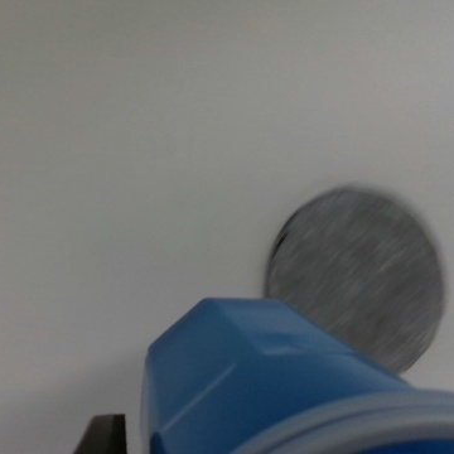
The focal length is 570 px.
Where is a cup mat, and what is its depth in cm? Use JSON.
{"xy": [360, 267], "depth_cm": 26.8}
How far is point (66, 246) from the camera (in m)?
0.24
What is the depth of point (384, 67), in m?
0.27
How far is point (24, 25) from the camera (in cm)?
24.3
